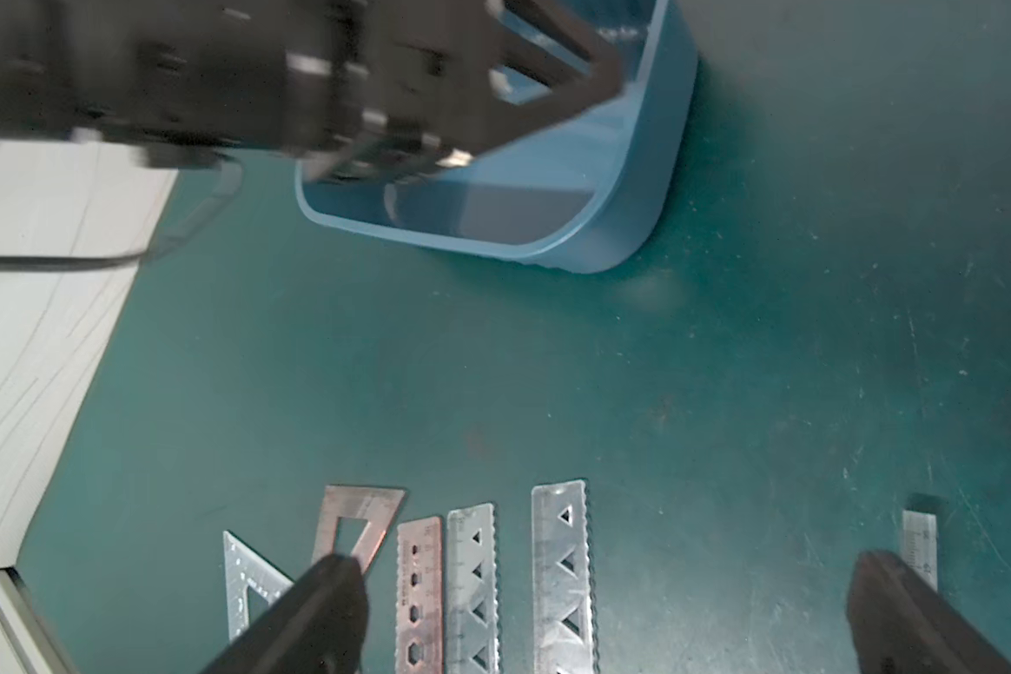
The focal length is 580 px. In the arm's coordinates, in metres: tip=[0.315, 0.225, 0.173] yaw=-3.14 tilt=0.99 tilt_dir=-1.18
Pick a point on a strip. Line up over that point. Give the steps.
Strip: at (472, 559)
Going straight down, the gripper lands at: (799, 574)
Offset right in the image ≈ -0.159 m
Offset up in the image ≈ 0.002 m
Image right, in the arm's axes = (cos(yaw), sin(yaw)) = (cos(-3.14), sin(-3.14)) = (-1.000, -0.002)
Image up, in the arm's axes = (-sin(yaw), cos(yaw)) = (0.002, -1.000)
Move = offset right * image right + offset up * image up = -0.159 * (-1.000, -0.002) + 0.002 * (0.002, -1.000) = (0.159, -0.002) m
New position = tip + move = (0.315, 0.225) + (0.159, -0.002) = (0.474, 0.223) m
Distance to move = sqrt(0.159^2 + (-0.002)^2) = 0.159 m
Lined up already (within 0.02 m)? 0.159 >= 0.02, so no
